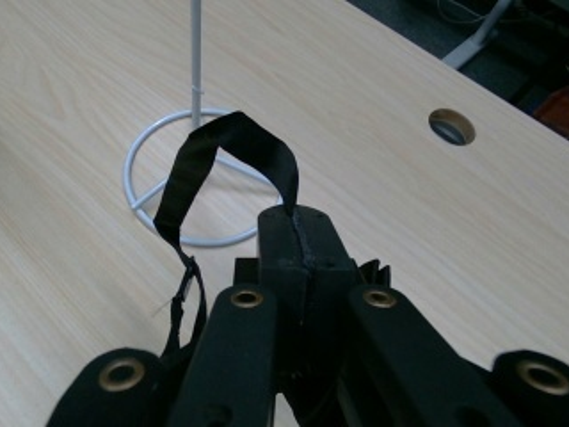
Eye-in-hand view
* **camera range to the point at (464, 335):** 30 cm
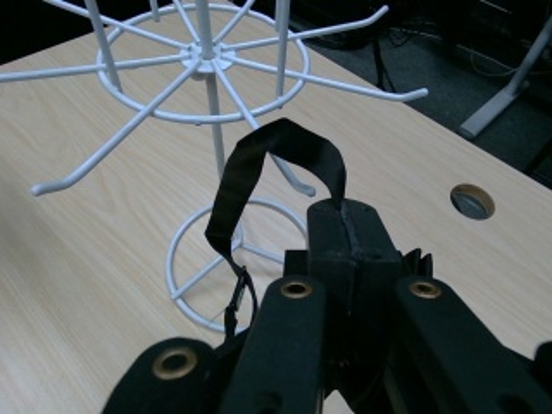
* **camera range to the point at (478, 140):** 135 cm
